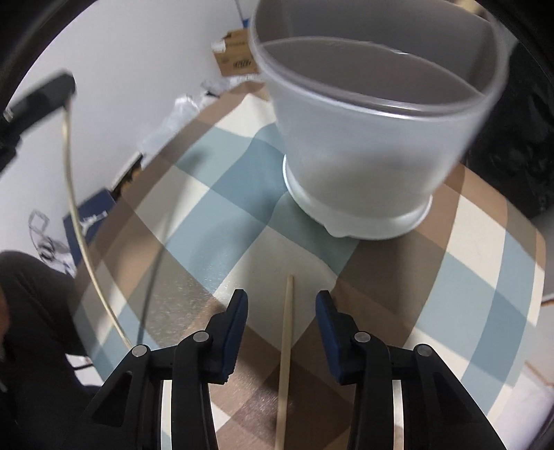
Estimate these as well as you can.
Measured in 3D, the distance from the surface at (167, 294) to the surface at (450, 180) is 25.2 centimeters.
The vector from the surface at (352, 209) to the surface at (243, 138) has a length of 13.4 centimeters.
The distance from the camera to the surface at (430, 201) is 11.9 centimeters.
